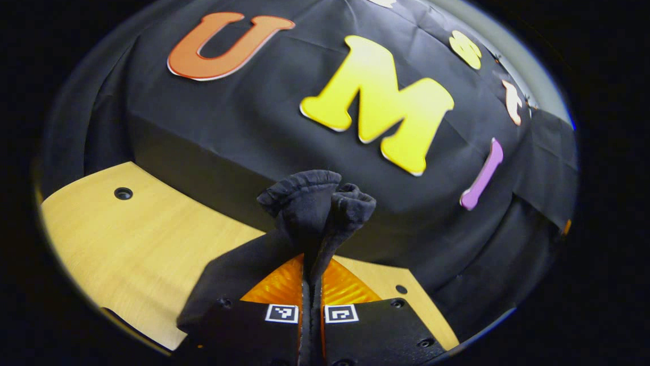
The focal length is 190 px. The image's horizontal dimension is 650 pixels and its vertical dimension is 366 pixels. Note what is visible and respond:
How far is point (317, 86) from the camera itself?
33.0cm

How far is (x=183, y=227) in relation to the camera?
1.074ft

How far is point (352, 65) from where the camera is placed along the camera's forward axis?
12.61 inches

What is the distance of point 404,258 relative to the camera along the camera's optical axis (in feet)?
1.791

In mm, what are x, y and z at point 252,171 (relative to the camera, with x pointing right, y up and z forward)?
(-155, 28, 366)

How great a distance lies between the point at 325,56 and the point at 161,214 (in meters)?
0.576

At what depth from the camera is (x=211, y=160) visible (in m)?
0.342

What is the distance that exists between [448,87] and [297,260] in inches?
22.91

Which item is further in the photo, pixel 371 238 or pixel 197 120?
pixel 371 238

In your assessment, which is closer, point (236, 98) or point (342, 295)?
point (342, 295)

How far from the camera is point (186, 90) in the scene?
281 mm

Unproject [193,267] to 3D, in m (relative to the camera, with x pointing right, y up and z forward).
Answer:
(-0.251, -0.188, 0.246)

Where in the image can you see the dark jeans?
[311,208]

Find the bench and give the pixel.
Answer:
(140, 247)

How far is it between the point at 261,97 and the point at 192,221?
0.377m

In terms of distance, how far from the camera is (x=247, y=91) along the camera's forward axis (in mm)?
312

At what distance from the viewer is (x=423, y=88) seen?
1.165 feet

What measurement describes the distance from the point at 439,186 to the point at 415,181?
94 mm

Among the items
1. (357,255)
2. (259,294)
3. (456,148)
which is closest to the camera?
(259,294)
